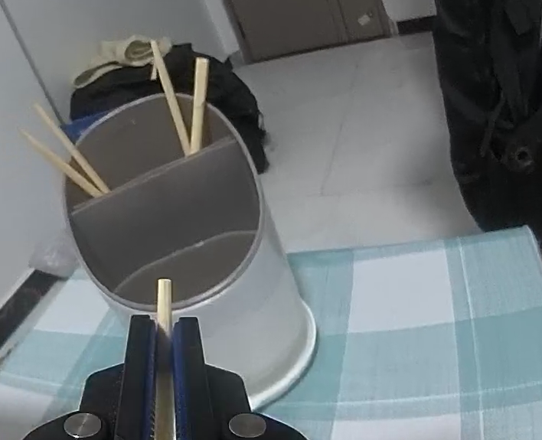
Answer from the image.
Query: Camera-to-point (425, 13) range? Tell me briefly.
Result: Looks like 219.6 cm.
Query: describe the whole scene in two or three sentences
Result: A gripper is holding a pale wooden stick in front of a round, divided container that has more sticks in its far section. The container sits on a teal and white checked cloth. Behind it are a pale tiled floor, a dark pile with a beige item on top, and a large black item on the right.
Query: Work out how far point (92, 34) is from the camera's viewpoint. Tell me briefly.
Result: Depth: 152.2 cm.
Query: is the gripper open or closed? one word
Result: Closed
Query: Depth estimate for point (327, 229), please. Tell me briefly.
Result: About 114.5 cm from the camera.
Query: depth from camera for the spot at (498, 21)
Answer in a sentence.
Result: It's 36.6 cm away.
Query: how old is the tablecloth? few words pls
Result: Can't tell from the photo.
